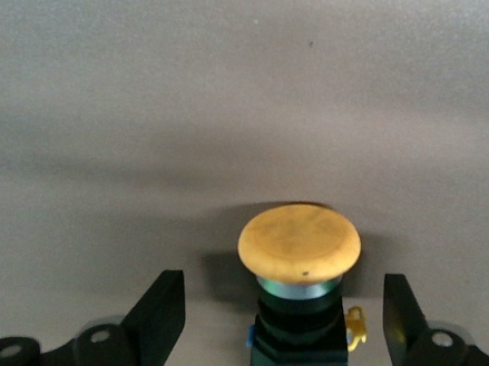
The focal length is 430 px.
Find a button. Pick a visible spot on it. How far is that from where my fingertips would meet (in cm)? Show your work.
Where the fingertips would meet: pixel (283, 305), depth ≈ 16.4 cm
Button: pixel (299, 255), depth ≈ 13.0 cm
Forward = object depth − fingertip depth = 13.0 − 16.4 = -3.4 cm
Right of the fingertips ≈ 0.7 cm
Down from the fingertips ≈ -2.8 cm
Total distance = √(forward² + right² + down²) = √((-3.4)² + 0.7² + (-2.8)²) = 4.5 cm
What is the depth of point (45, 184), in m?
0.151
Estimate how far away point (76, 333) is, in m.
0.171
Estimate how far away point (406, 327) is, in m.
0.122
